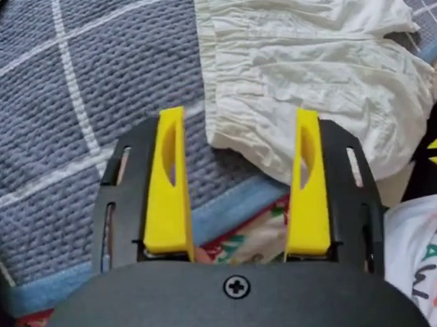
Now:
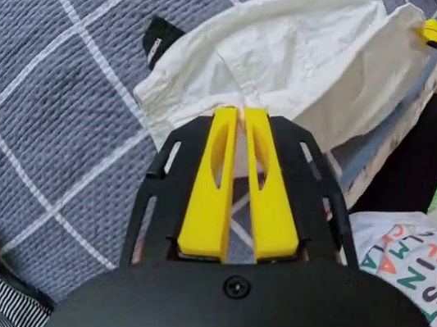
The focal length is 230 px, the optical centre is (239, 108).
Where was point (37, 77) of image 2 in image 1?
out of view
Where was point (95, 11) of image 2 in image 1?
out of view
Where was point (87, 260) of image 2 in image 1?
[63, 102]
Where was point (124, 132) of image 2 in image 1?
out of view
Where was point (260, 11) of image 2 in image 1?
out of view
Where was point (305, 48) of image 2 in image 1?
out of view
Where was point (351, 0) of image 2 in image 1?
out of view
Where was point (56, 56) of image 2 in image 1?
out of view
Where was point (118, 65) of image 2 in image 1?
out of view
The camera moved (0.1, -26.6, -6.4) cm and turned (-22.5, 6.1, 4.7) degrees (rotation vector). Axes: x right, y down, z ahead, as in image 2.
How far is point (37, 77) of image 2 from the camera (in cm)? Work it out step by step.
Match in image 1: out of view, so can't triangulate
Depth: about 20.5 cm
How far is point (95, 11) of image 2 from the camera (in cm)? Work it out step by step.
Match in image 1: out of view, so can't triangulate
Depth: about 22.5 cm
